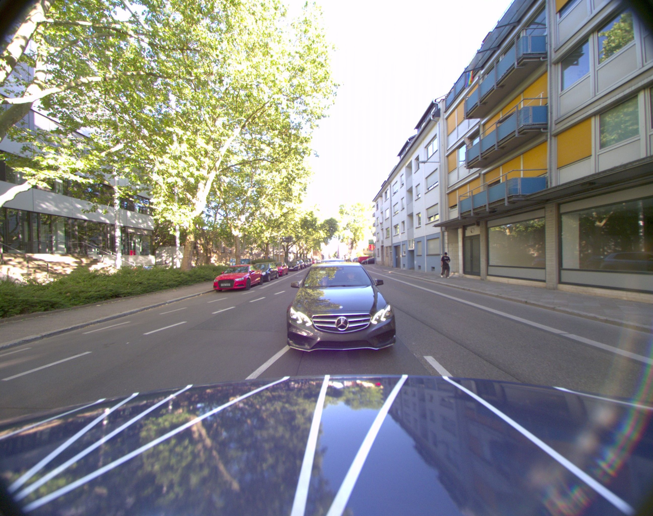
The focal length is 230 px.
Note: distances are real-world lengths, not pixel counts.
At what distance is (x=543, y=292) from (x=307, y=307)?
10.5 meters

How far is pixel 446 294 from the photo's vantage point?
10.3 m

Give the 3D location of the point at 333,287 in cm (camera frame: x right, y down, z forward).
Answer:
(18, 78, 673)

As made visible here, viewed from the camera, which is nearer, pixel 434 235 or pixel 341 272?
pixel 341 272

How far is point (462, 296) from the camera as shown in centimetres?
968

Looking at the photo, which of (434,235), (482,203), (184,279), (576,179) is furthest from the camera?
(434,235)

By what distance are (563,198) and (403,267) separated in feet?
63.7

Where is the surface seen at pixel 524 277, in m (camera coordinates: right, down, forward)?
(8.94, 0.78, 10.40)

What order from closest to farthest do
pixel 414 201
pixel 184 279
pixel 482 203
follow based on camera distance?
pixel 482 203
pixel 184 279
pixel 414 201

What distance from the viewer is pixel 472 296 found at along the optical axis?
9.70 meters

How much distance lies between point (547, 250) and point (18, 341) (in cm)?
1647

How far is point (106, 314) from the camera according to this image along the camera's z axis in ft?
25.3

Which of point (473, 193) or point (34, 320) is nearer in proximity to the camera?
point (34, 320)

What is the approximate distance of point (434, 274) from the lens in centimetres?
1934

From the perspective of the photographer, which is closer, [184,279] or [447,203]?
[184,279]

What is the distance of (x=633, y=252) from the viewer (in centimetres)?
1272

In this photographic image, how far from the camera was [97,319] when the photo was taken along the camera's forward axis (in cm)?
709

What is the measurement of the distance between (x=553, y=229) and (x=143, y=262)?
34542 mm

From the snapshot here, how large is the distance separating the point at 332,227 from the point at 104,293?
136ft

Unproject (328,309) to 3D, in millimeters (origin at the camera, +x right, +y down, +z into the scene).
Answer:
(16, 777, 3682)

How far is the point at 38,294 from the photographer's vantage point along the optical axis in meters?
8.18

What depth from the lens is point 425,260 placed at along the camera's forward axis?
2113 centimetres

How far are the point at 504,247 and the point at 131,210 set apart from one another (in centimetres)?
3401
